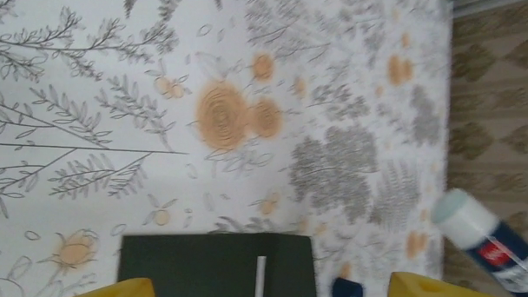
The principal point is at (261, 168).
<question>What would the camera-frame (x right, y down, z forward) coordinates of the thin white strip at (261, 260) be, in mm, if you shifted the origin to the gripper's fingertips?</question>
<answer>-2, 36, 164</answer>
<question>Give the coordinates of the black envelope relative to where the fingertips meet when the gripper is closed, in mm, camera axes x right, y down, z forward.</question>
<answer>-40, 36, 126</answer>
